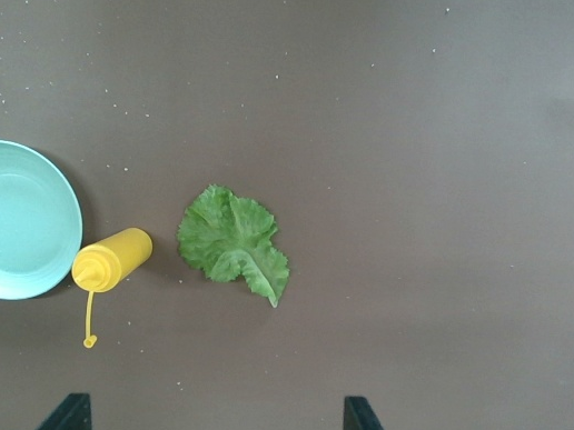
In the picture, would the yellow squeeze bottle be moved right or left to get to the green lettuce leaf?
Right
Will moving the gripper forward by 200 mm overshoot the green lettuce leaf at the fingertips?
No
